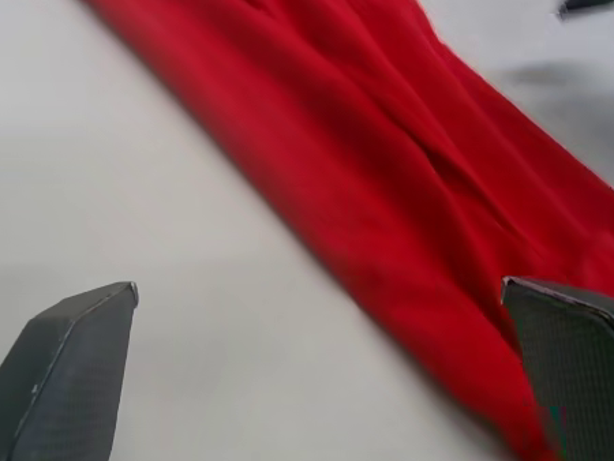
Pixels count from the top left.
Q: Depth to the surface at (595, 224), please. Roughly is fine.
A: Around 8 in.
Q: Please compute the straight-line distance between the surface at (512, 119) and the surface at (216, 27). Roughly is fine.
A: Close to 5 in.
Q: Camera-to-surface at (285, 248) range? Roughly is fine.
A: It's 7 in away.
Q: Am I right that the surface at (512, 119) is closer to the camera than the surface at (26, 370), or not? Write 1 for yes and 0 for no.
A: 0
Q: I'm checking: the surface at (300, 6) further than 20 in from the camera? Write 1 for yes and 0 for no.
A: 0
Q: For the surface at (216, 27) and the surface at (358, 231), which is farther from the camera?
A: The surface at (216, 27) is further away.
Q: Let me check the distance from the surface at (595, 224) to the surface at (26, 370). Roughly is fine.
A: Roughly 8 in in a straight line.
